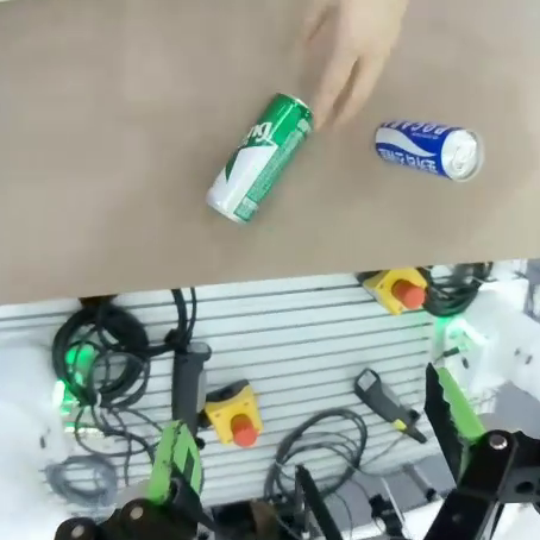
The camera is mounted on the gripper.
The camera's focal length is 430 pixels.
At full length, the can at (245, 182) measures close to 13.4 cm.
